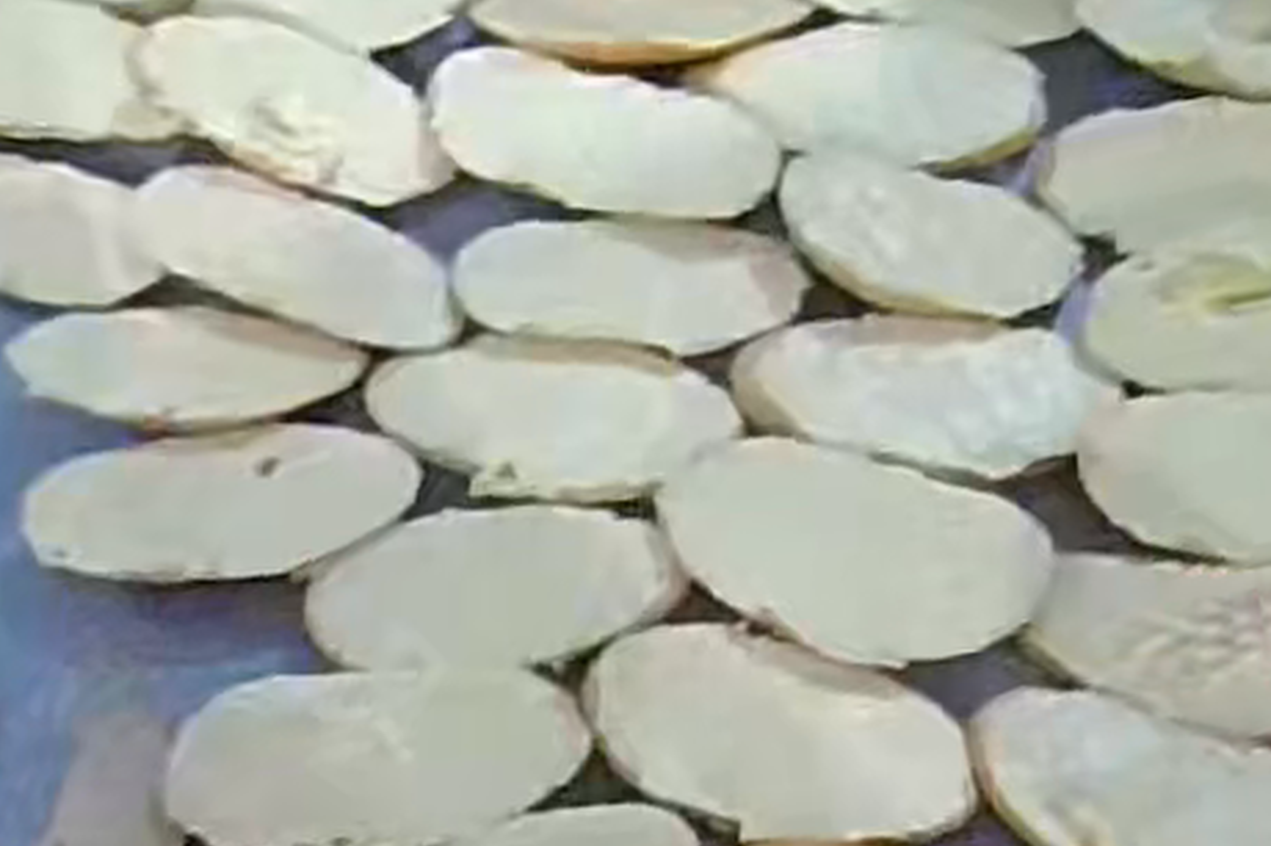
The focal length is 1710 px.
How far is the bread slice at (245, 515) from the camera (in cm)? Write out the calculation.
Opposite edges: (19, 530), (421, 482)
Real size ≈ 9.3 cm
Size in the image = √((421 - 19)² + (530 - 482)²) = 405 px
Depth = focal length · real size / size in the image = 1710 · 9.3 / 405 = 39.3 cm
